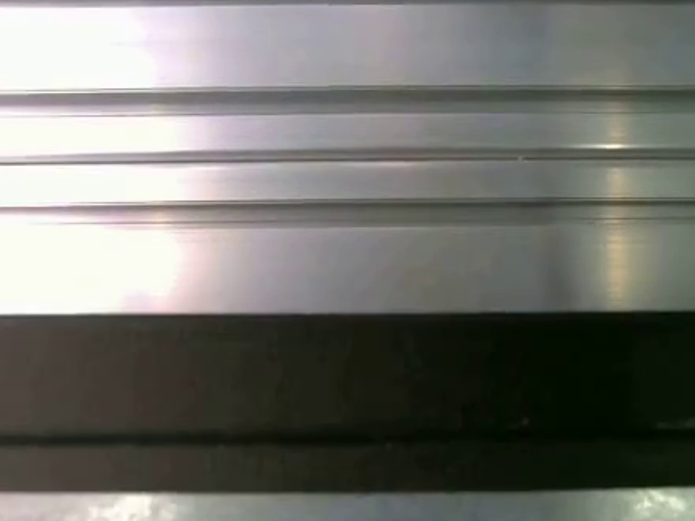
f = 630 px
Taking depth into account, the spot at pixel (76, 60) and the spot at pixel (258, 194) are 7.9 centimetres apart.
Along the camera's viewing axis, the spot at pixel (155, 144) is 23.1 centimetres out.
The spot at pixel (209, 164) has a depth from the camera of 23.3 centimetres.
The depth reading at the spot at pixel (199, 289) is 23.4 centimetres.
